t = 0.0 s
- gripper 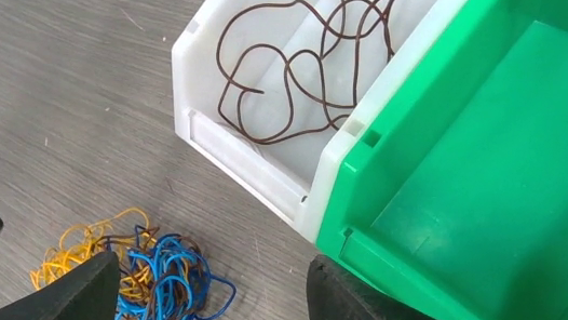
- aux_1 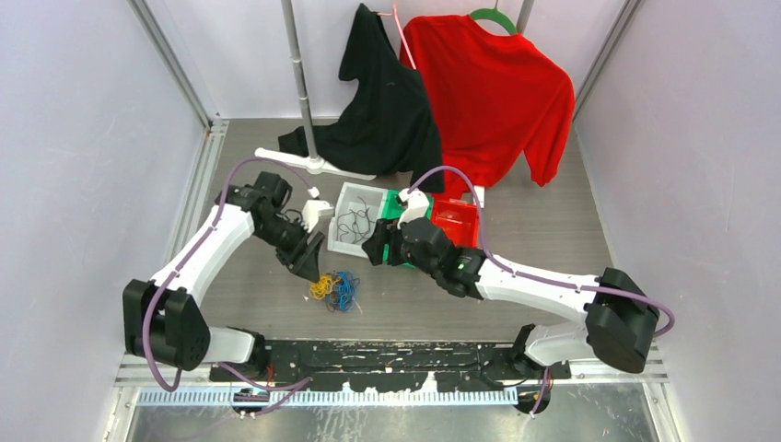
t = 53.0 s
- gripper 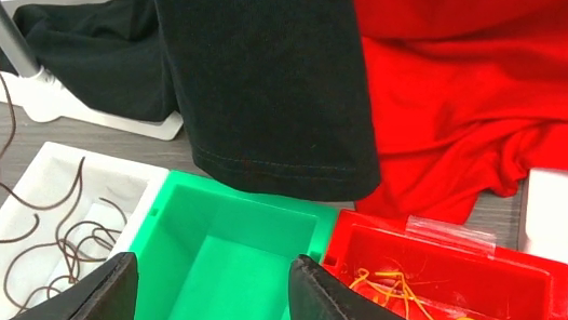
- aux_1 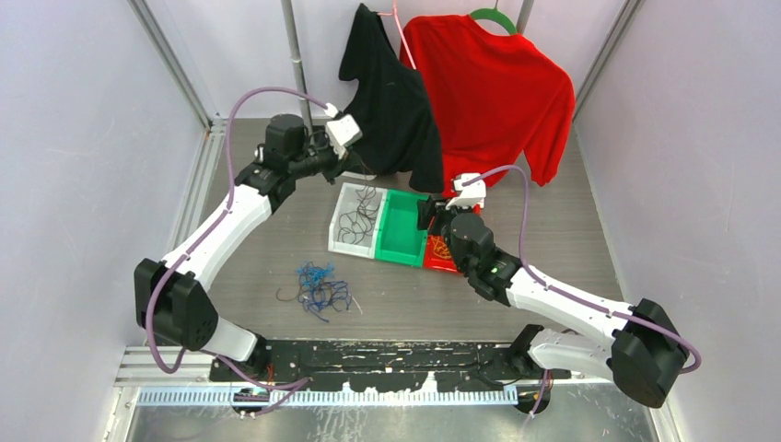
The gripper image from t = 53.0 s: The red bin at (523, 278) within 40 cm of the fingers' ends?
yes
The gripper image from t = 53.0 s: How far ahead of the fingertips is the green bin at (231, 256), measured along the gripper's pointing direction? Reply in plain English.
12.5 cm forward.
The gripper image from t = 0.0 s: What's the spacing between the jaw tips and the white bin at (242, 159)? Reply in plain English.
That's about 13.3 cm.
